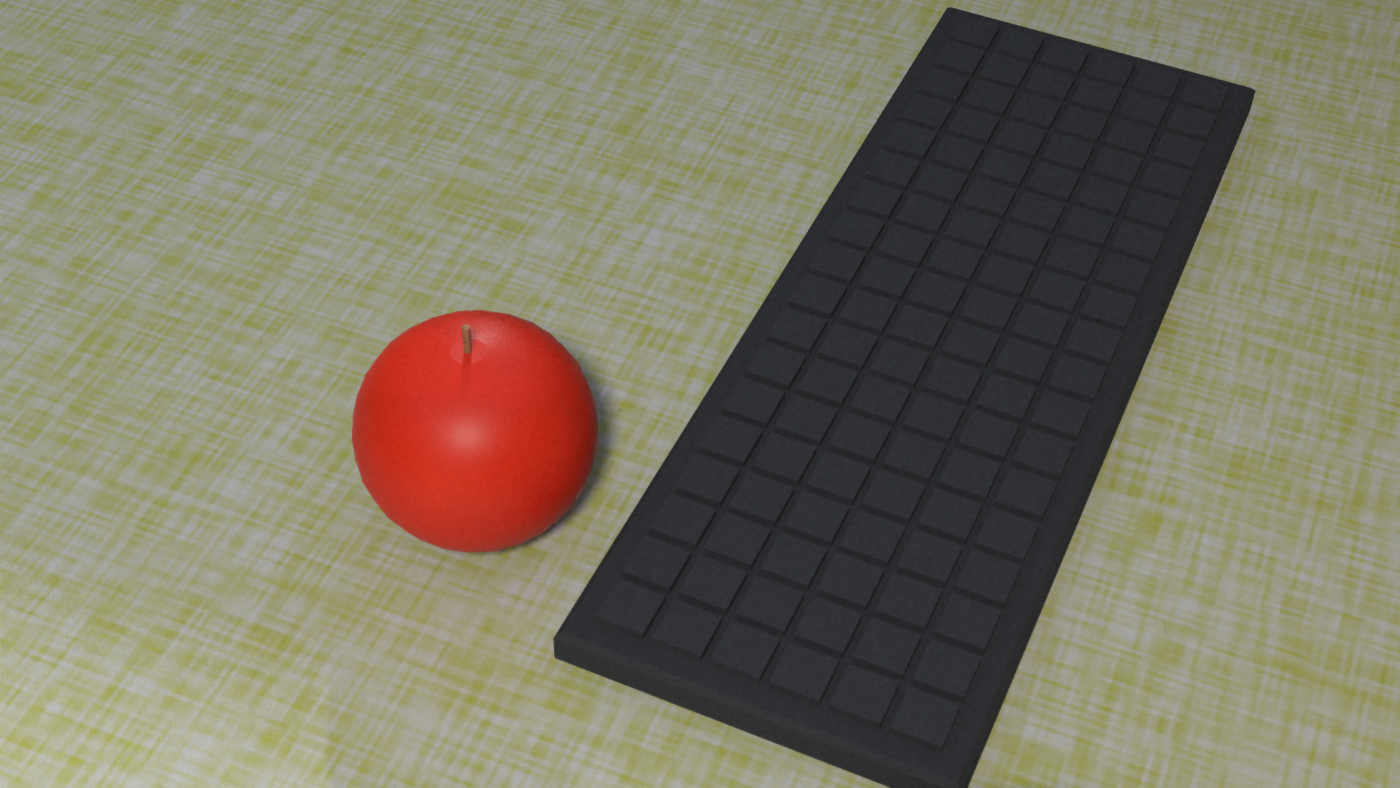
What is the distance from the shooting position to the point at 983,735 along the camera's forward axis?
0.573m

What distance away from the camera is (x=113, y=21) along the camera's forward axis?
32.55 inches

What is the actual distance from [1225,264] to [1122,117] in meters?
0.075

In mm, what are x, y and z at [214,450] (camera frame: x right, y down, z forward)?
(-163, 19, 662)

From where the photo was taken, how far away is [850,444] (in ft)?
2.117

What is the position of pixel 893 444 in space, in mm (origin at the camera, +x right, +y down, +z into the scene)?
(63, 17, 646)

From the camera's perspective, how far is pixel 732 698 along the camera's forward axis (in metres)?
0.580

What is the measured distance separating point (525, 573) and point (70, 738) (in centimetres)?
14.5

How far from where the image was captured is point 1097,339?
681 mm

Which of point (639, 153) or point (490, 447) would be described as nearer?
point (490, 447)

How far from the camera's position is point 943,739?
567 millimetres

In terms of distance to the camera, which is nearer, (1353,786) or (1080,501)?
(1353,786)

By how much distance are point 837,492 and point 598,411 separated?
9.5cm

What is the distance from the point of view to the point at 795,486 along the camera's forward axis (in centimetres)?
63.6

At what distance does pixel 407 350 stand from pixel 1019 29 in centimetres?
33.2

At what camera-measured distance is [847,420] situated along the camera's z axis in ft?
2.141

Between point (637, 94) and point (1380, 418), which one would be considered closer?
point (1380, 418)

